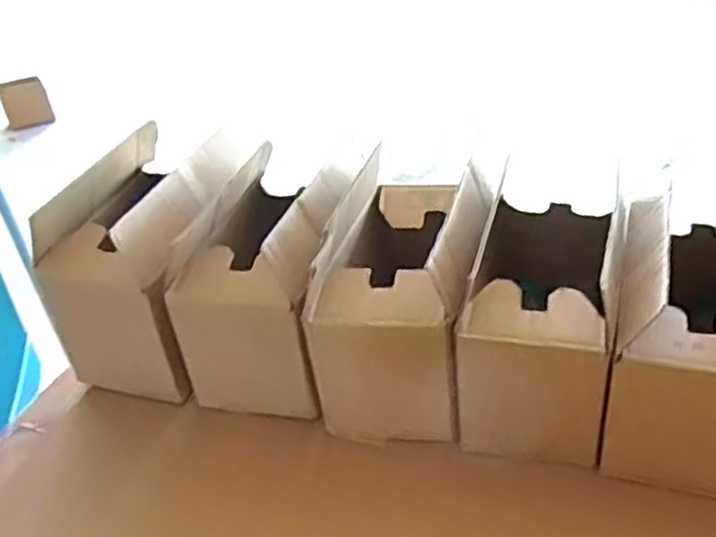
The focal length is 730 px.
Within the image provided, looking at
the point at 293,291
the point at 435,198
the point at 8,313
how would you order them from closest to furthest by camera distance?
1. the point at 293,291
2. the point at 435,198
3. the point at 8,313

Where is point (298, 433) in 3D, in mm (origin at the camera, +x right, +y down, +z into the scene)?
(-60, 168, 761)

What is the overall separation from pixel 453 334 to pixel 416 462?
159mm

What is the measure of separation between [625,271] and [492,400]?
7.04 inches

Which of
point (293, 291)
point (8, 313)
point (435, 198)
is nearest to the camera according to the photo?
point (293, 291)

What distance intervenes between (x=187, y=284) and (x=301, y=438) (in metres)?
0.195

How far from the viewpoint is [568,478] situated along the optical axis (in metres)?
0.690

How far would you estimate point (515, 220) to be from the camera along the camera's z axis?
733 millimetres

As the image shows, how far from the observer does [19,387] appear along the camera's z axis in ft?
3.709

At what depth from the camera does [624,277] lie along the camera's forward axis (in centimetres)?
64.3

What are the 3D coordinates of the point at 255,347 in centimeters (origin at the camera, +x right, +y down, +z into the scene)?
(-10.3, 7.9, 74.7)

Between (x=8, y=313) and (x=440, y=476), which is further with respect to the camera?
(x=8, y=313)

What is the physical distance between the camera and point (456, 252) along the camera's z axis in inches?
24.68

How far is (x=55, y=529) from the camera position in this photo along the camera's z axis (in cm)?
70.4

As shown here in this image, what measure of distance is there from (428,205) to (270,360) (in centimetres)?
23.1

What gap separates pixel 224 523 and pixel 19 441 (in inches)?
9.82

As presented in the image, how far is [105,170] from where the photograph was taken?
2.593 feet

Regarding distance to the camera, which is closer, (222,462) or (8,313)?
(222,462)

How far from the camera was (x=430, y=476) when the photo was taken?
71.4 cm

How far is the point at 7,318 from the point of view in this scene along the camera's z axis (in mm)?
1080

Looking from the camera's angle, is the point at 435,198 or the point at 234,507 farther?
the point at 435,198

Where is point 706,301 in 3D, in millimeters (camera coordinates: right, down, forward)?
(331, 31, 679)

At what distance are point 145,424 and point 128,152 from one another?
0.295 metres
